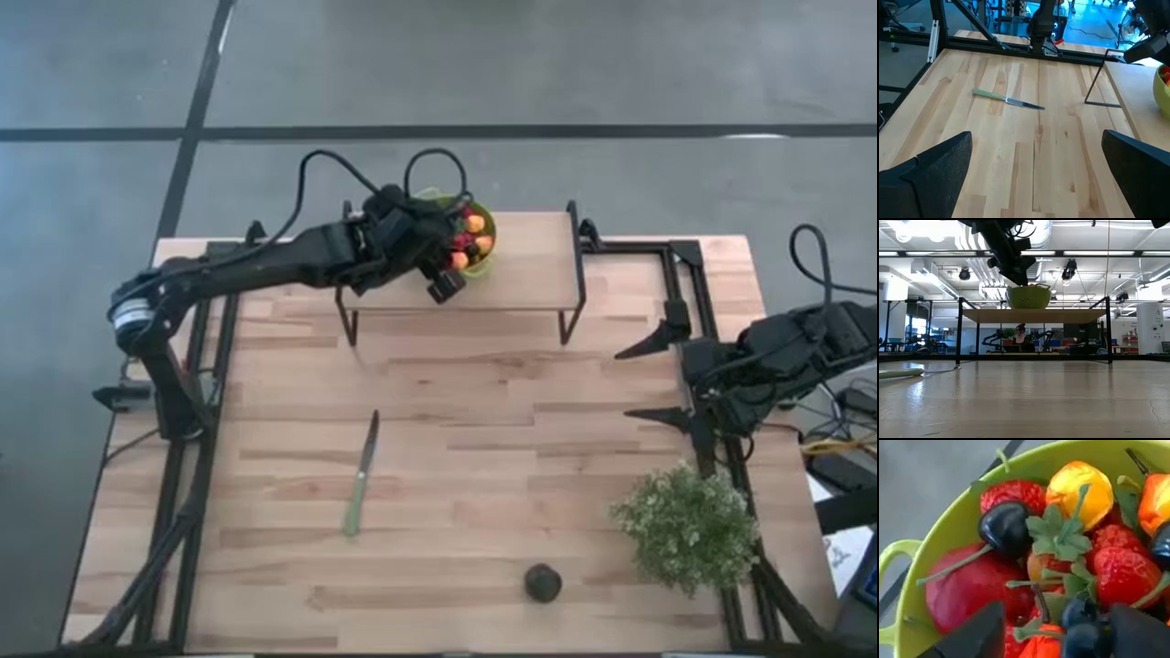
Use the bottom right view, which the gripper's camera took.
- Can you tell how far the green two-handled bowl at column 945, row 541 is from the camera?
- 0.177 m
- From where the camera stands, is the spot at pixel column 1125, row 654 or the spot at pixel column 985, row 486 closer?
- the spot at pixel column 1125, row 654
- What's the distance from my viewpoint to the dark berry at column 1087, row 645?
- 0.112 m
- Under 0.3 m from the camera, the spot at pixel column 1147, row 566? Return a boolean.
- true
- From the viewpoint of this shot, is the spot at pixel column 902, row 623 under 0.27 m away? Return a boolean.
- true
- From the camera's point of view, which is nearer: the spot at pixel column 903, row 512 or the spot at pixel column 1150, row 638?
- the spot at pixel column 1150, row 638
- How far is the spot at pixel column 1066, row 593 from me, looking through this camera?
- 0.128 m
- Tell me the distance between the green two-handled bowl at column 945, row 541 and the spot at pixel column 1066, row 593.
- 0.076 m
